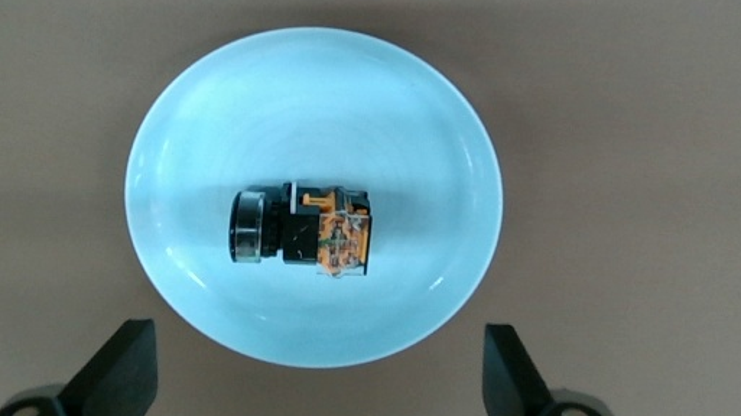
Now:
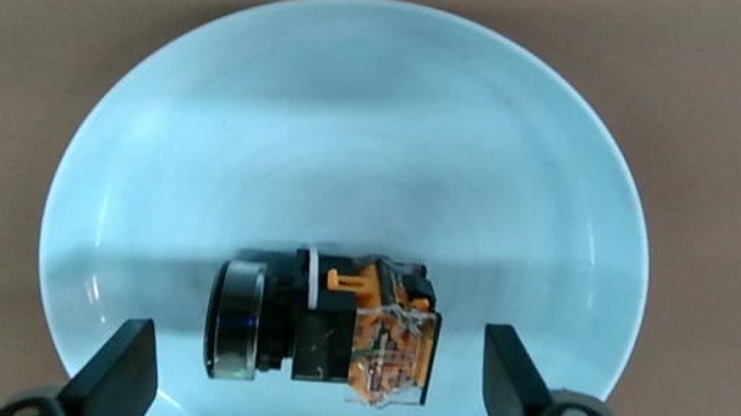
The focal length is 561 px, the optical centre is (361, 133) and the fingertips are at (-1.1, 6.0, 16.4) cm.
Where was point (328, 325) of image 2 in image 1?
[303, 223]
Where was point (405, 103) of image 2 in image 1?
[350, 88]
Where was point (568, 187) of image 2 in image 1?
[454, 139]
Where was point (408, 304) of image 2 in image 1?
[353, 211]
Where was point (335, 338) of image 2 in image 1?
[308, 231]
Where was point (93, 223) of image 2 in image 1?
[155, 171]
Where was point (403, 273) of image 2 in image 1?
[352, 195]
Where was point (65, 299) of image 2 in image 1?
[140, 220]
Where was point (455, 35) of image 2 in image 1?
[377, 48]
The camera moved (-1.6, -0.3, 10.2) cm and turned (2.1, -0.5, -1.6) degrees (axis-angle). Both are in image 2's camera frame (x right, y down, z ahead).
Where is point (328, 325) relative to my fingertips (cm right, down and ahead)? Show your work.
In image 1: (303, 223)
Lens distortion: small
With the camera's turn undone = (303, 223) rotated by (-2.1, 0.5, 1.6) degrees = (305, 243)
Parallax in y = 243 − 325 = -82 px
Pixels from centre = 243 − 133 = 110 px
Depth = (focal length × move down − pixels from centre × move ahead) ÷ parallax = (561 × (-0.3) − 110 × 10.2) ÷ (-82) = (-168.3 − 1122) ÷ (-82) = -1290.3 ÷ (-82) = 15.7 cm
Right of the camera = (x − centre x) × depth ÷ focal length = (328 − 361) × 15.7 ÷ 561 = -0.9 cm
Down from the camera = (y − centre y) × depth ÷ focal length = (325 − 133) × 15.7 ÷ 561 = 5.4 cm
Offset = (right, down, depth) − fingertips = (-0.9, 5.4, 15.7) − (-1.1, 6.0, 16.4) = (0.2, -0.6, -0.7) cm
Between the fingers? yes
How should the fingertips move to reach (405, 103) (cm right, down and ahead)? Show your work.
In image 1: (350, 88)
Lens distortion: small
With the camera's turn undone = (350, 88) rotated by (-2.1, 0.5, 1.6) degrees = (356, 108)
Parallax in x = 356 − 405 = -49 px
Pixels from centre = 356 − 361 = -5 px
Depth = (focal length × move right − pixels from centre × move ahead) ÷ parallax = (561 × (-1.6) − (-5) × 10.2) ÷ (-49) = (-897.6 − (-51)) ÷ (-49) = -846.6 ÷ (-49) = 17.3 cm
Right of the camera = (x − centre x) × depth ÷ focal length = (405 − 361) × 17.3 ÷ 561 = 1.4 cm
Down from the camera = (y − centre y) × depth ÷ focal length = (103 − 133) × 17.3 ÷ 561 = -0.9 cm
Offset = (right, down, depth) − fingertips = (1.4, -0.9, 17.3) − (-1.1, 6.0, 16.4) = (2.5, -6.9, 0.9) cm
Between the fingers? no
